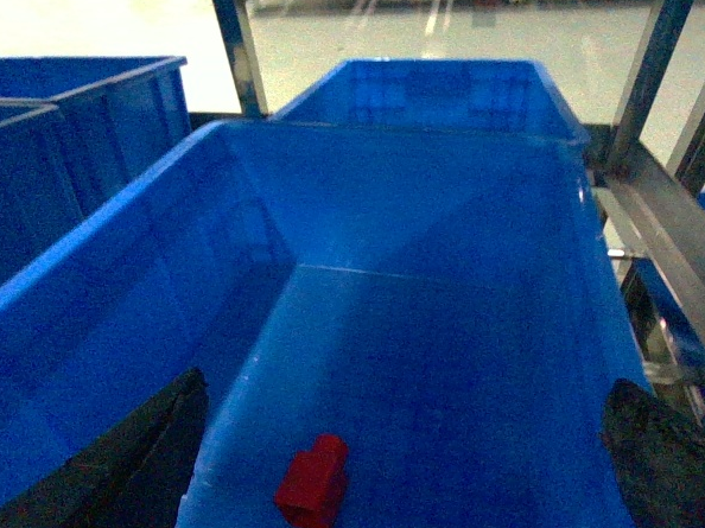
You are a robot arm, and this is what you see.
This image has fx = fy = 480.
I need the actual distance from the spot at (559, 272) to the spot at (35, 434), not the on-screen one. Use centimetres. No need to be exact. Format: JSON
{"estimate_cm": 34}
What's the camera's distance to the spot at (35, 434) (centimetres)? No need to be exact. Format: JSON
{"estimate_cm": 27}
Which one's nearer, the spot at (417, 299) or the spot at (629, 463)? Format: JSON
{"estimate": "spot at (629, 463)"}
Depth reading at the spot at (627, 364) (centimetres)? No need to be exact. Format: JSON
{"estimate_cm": 20}
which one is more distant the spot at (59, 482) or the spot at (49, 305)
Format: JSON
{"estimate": "spot at (49, 305)"}
